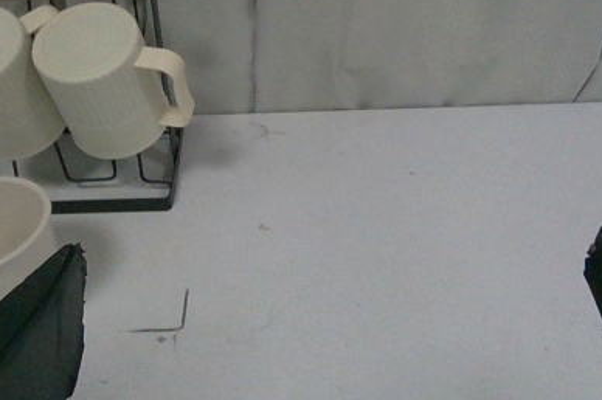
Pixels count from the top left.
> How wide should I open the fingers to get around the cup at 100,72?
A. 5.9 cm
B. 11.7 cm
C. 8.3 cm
C
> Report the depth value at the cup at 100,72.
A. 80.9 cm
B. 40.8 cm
B
